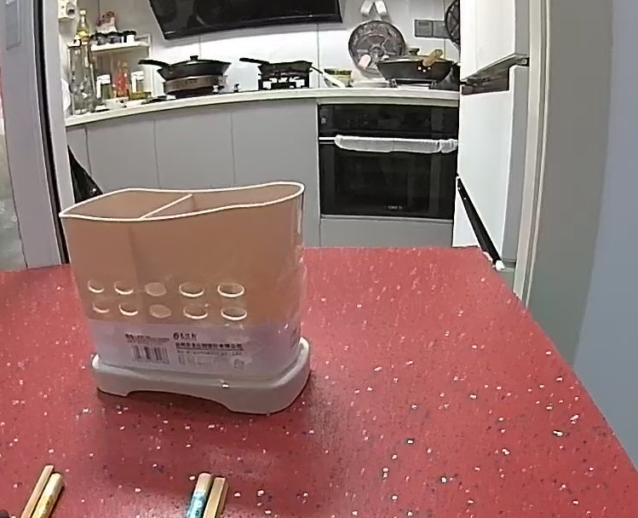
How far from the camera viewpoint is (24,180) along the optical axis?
66.4 centimetres

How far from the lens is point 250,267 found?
284 millimetres

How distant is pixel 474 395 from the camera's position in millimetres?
325

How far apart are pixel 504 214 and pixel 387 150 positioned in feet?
4.249

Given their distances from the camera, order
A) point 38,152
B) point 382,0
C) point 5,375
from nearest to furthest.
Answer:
point 5,375 < point 38,152 < point 382,0

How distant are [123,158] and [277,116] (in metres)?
0.688

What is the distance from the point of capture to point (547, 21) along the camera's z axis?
0.450 m

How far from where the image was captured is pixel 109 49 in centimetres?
234.3

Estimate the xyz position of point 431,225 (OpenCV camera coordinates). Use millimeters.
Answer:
(427, -139, 2005)

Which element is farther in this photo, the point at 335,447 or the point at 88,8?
the point at 88,8

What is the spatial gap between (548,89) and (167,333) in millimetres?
413

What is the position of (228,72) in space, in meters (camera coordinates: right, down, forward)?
(-0.394, -0.853, 2.244)

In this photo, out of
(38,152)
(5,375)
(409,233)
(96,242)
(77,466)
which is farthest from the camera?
(409,233)

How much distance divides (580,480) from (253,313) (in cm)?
20.4

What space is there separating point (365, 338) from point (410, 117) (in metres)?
1.636

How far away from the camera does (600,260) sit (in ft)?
1.652

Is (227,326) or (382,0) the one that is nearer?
(227,326)

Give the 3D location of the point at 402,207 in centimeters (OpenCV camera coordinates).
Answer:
(31.5, -20.4, 200.7)

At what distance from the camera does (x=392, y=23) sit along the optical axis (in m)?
2.246

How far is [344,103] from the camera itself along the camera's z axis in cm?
192.5

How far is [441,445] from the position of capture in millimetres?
275

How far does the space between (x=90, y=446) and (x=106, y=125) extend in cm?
210.4

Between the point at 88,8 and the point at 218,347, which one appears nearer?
the point at 218,347
